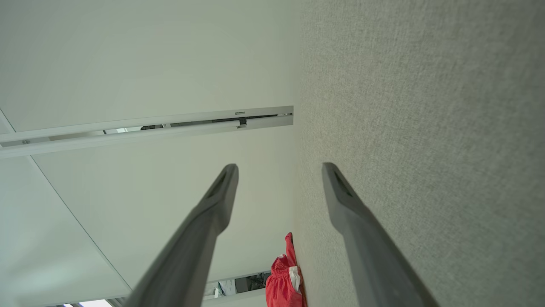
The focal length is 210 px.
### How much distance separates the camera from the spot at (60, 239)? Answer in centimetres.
The depth is 92.7 centimetres.

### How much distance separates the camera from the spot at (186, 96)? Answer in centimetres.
The depth is 71.4 centimetres.

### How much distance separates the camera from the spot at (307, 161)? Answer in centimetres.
The depth is 35.5 centimetres.

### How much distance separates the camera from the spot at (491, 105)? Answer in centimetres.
The depth is 9.1 centimetres.

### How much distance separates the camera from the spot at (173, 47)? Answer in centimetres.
The depth is 63.5 centimetres.

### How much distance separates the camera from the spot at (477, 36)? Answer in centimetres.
The depth is 9.1 centimetres.

